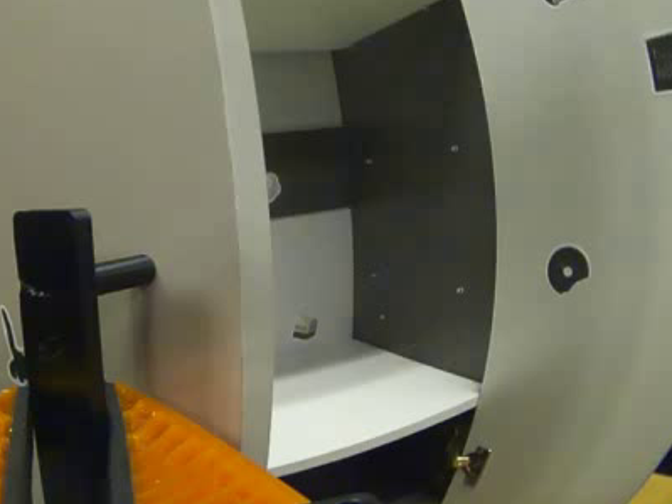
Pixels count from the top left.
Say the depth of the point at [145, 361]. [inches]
6.1

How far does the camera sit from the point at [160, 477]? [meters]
0.104

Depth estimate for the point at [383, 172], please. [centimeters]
68.1

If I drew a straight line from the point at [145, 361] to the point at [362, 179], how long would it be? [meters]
0.590

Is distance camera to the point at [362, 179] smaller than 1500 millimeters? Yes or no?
Yes

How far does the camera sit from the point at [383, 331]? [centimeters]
74.0

